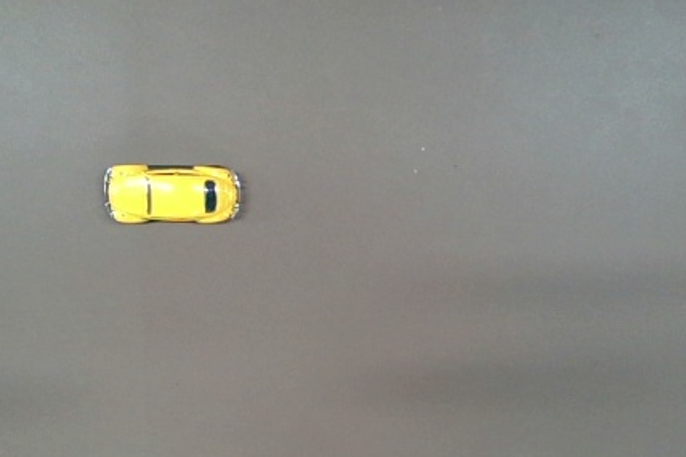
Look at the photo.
Operator: The yellow beetle car width (cm)? Tell me briefly.
Robot: Looks like 4.4 centimeters.
Operator: I'm curious how long the yellow beetle car is. Use cm. Tell me briefly.
Robot: My estimate is 11.0 centimeters.
Operator: Give the depth of the yellow beetle car relative to the camera. Use cm. Tell me briefly.
Robot: Its depth is about 50.0 centimeters.
